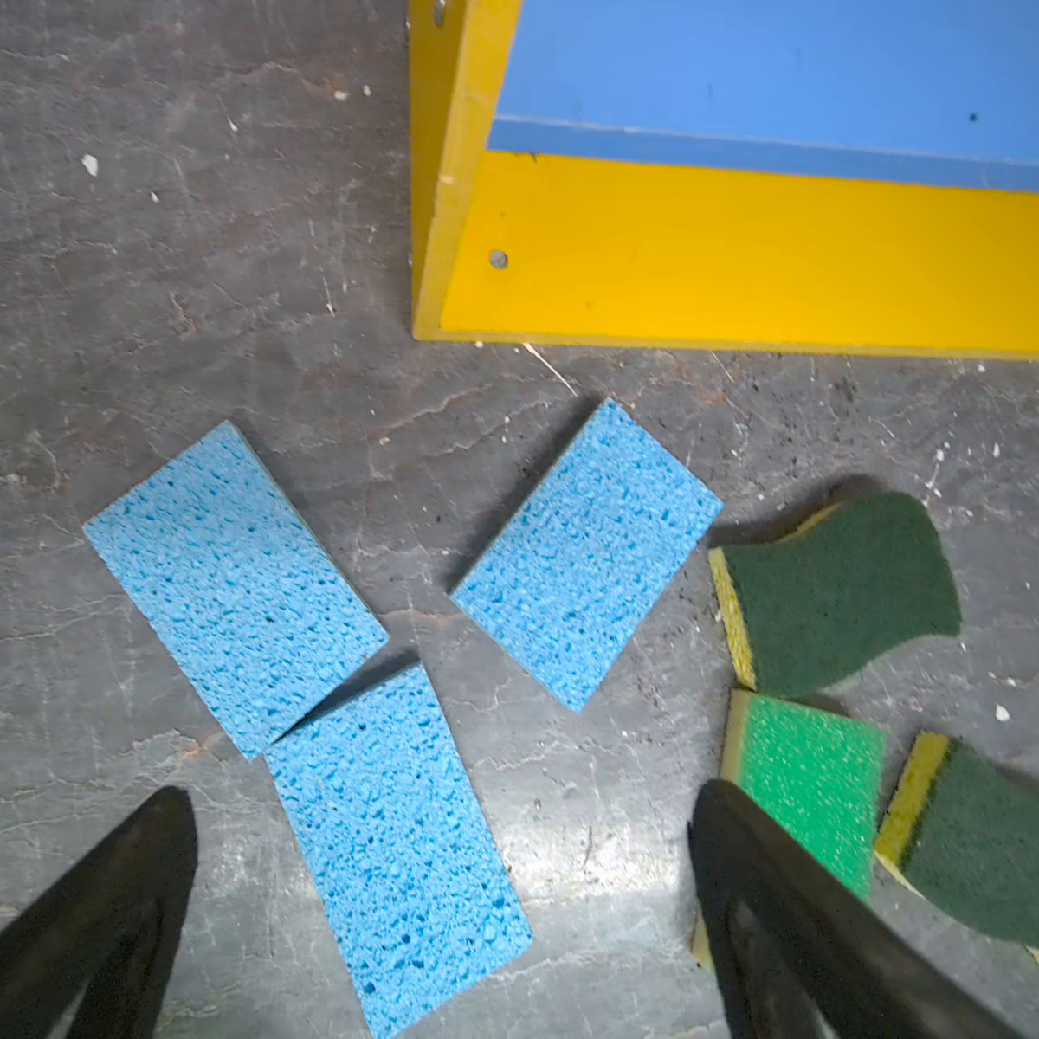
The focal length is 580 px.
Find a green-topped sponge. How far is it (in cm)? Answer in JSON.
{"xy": [831, 593], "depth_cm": 27.7}
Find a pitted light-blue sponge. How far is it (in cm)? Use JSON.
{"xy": [260, 618], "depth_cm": 25.3}
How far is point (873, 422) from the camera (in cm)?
32.1
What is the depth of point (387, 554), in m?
0.28
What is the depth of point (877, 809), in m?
0.29
